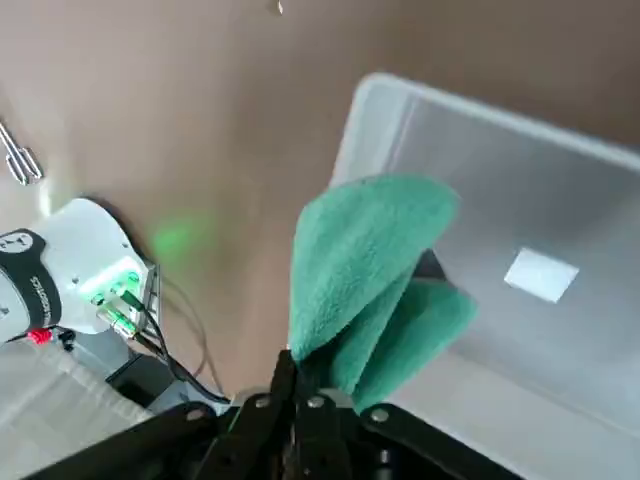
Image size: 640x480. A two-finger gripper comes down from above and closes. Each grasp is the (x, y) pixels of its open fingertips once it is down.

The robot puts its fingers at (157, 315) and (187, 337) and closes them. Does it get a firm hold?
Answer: No

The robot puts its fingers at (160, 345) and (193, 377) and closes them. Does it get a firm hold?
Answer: Yes

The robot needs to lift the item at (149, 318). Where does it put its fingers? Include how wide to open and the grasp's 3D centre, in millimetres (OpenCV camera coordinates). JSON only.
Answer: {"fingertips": [[155, 340], [182, 361]], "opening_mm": 59, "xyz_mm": [-249, 171, 627]}

